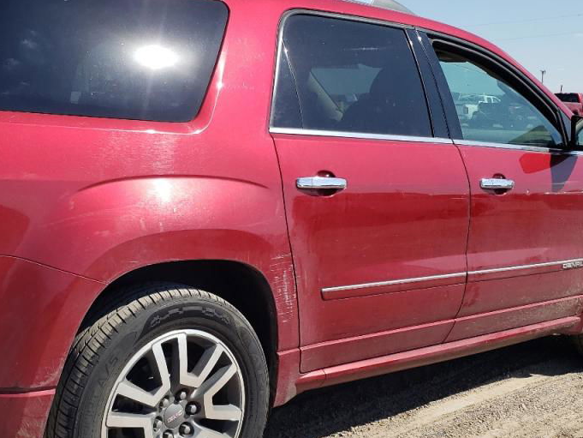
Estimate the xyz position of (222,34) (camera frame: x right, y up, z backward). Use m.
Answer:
(-0.25, 0.67, -3.13)

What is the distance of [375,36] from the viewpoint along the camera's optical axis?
3843 mm

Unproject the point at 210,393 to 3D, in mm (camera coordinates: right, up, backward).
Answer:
(-278, -599, -2893)

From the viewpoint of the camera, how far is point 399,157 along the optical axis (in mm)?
3647

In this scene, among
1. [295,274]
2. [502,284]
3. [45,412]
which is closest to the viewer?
[45,412]

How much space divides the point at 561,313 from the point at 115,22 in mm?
2994

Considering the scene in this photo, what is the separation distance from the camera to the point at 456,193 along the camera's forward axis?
12.7 ft

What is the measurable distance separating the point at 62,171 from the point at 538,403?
2953 mm

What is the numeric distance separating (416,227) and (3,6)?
190 cm

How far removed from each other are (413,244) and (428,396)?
119cm

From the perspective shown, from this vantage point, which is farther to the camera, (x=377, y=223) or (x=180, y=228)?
(x=377, y=223)

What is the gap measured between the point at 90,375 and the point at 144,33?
1160 mm

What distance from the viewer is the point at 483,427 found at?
4.07 metres

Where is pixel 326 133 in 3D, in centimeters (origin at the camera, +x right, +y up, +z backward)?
(13, 33, -340)

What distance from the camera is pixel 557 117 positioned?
4759mm

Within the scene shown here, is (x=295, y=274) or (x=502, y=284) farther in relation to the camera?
(x=502, y=284)

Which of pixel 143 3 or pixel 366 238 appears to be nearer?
pixel 143 3

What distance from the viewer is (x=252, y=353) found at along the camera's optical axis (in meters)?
3.00

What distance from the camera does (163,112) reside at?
2843mm

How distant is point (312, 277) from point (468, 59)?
5.53 feet

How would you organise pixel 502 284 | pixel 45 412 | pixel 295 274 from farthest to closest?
pixel 502 284 > pixel 295 274 > pixel 45 412

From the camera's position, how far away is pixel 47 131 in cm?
251

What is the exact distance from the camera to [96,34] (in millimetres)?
2761
